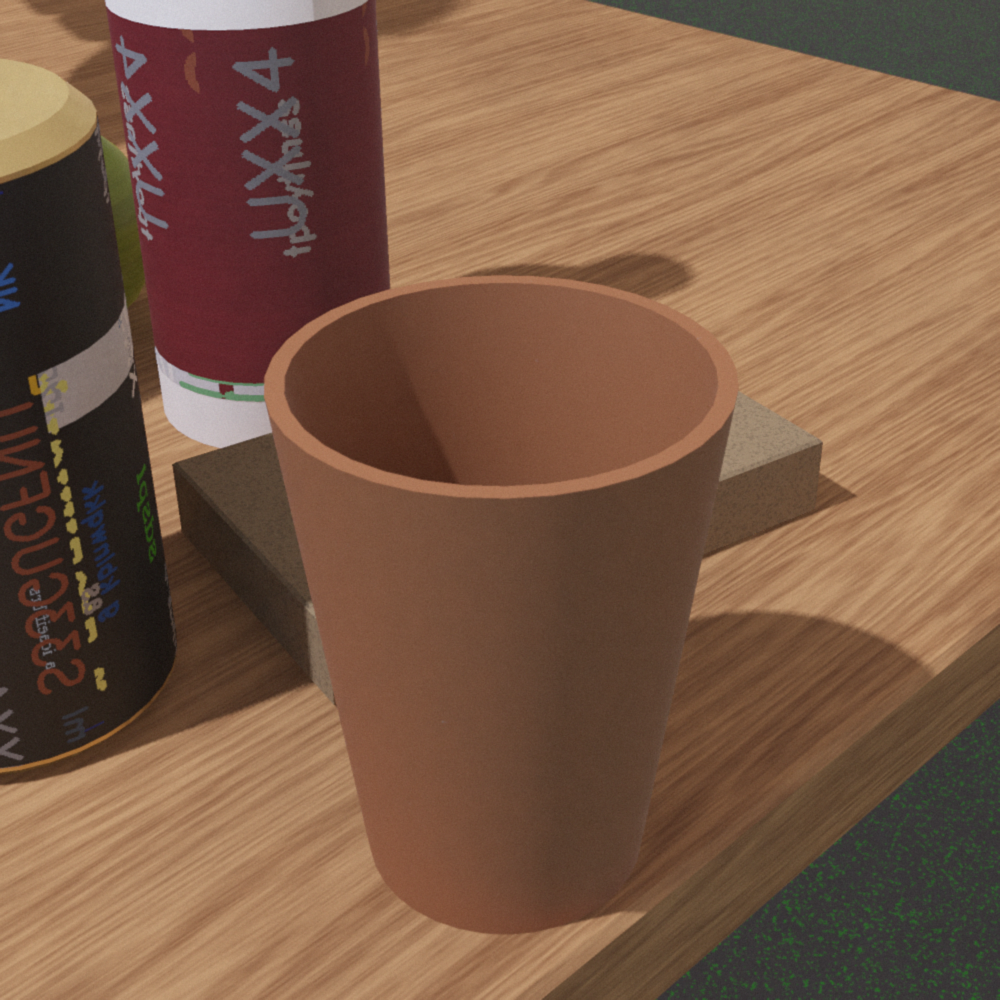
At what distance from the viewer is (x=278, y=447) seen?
0.224m

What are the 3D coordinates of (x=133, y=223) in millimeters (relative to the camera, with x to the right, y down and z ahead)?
(-103, -78, 432)

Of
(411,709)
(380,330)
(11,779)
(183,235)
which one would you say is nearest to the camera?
(411,709)

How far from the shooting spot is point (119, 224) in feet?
1.402

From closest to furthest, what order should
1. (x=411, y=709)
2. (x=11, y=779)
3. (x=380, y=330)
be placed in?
1. (x=411, y=709)
2. (x=380, y=330)
3. (x=11, y=779)

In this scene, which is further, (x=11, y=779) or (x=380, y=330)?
(x=11, y=779)

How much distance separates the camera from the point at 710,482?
223mm

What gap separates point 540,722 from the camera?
23.0cm

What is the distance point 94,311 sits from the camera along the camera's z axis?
10.40 inches

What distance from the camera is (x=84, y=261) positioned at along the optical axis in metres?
0.259

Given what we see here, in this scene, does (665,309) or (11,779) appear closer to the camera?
(665,309)

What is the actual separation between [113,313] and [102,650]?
0.211 feet

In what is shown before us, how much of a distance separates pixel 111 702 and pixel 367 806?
0.065 metres

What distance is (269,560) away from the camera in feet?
1.054

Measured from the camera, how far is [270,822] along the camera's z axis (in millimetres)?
285

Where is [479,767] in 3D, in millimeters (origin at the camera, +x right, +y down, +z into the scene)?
(-3, 41, 236)

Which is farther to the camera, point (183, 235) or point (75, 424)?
point (183, 235)

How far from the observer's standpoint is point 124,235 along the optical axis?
16.89 inches

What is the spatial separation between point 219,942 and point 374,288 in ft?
0.612

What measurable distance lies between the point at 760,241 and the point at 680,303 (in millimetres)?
57

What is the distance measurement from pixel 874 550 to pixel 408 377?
14.5 centimetres

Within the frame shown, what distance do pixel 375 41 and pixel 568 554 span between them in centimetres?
20.3

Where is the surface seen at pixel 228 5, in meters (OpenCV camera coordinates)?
(-0.060, -0.109, 0.338)
